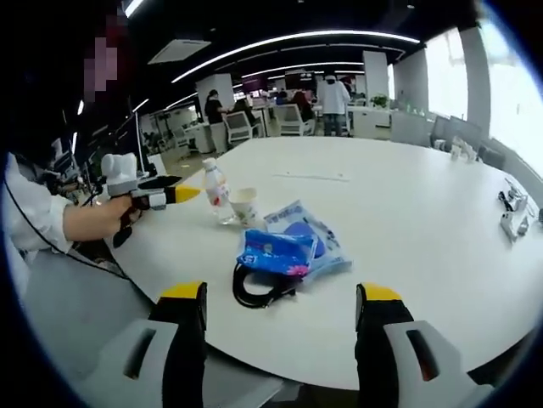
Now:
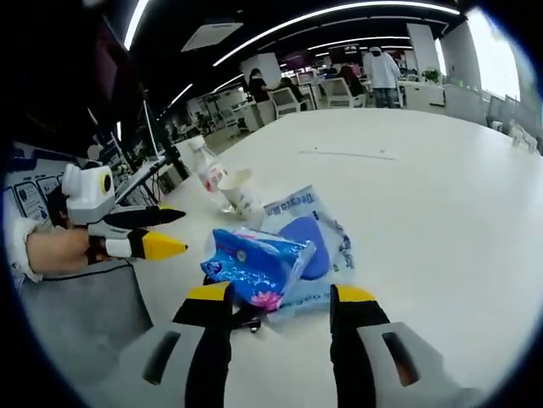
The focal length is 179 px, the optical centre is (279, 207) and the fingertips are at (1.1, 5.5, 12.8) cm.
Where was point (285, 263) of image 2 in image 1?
[305, 246]
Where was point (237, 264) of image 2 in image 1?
[265, 254]
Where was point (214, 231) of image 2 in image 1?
[246, 232]
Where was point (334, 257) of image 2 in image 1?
[326, 243]
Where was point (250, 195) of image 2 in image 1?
[256, 208]
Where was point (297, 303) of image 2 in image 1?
[316, 270]
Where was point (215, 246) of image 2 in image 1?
[245, 243]
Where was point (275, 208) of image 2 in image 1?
[273, 218]
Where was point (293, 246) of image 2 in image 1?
[305, 237]
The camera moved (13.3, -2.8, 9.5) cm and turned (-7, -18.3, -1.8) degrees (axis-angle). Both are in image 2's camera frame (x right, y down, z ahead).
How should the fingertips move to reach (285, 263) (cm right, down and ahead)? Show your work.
In image 1: (305, 246)
Lens distortion: small
Corrected for the turn = (305, 246) rotated by (7, 18.3, 1.8) degrees = (366, 228)
Shift in x = 366 − 285 = 81 px
Pixels from centre = 366 − 279 = 87 px
Depth = (focal length × move right − pixels from centre × move ahead) / shift = (179 × 13.3 − 87 × 9.5) / 81 = (2380.7 − 826.5) / 81 = 1554.2 / 81 = 19.2 cm
Right of the camera ≈ 0.7 cm
Down from the camera ≈ 6.3 cm
Offset = (right, down, depth) − fingertips = (0.7, 6.3, 19.2) − (1.1, 5.5, 12.8) = (-0.4, 0.8, 6.4) cm
Between the fingers? no
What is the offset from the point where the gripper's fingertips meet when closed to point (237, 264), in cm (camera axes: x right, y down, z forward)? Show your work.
In image 1: (265, 254)
Lens distortion: small
Corrected for the turn = (265, 254) rotated by (7, 18.3, 1.8) degrees = (322, 232)
Shift in x = 322 − 237 = 85 px
Pixels from centre = 322 − 279 = 43 px
Depth = (focal length × move right − pixels from centre × move ahead) / shift = (179 × 13.3 − 43 × 9.5) / 85 = (2380.7 − 408.5) / 85 = 1972.2 / 85 = 23.2 cm
Right of the camera ≈ -5.7 cm
Down from the camera ≈ 7.9 cm
Offset = (right, down, depth) − fingertips = (-5.7, 7.9, 23.2) − (1.1, 5.5, 12.8) = (-6.8, 2.4, 10.4) cm
Between the fingers? no
